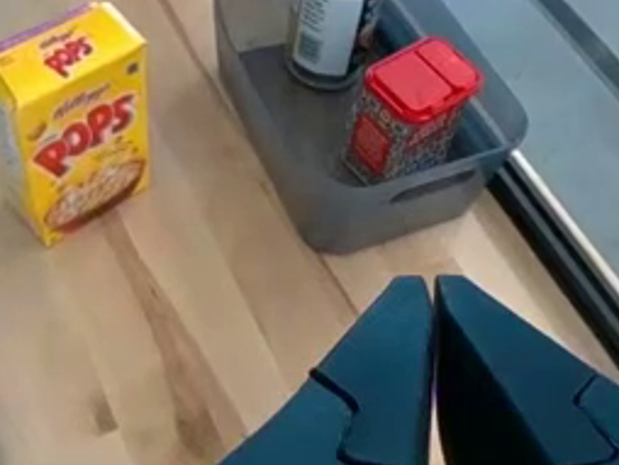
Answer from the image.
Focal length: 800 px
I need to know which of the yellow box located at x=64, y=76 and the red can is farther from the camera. the red can
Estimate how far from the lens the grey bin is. 45cm
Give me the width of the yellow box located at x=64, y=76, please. 7cm
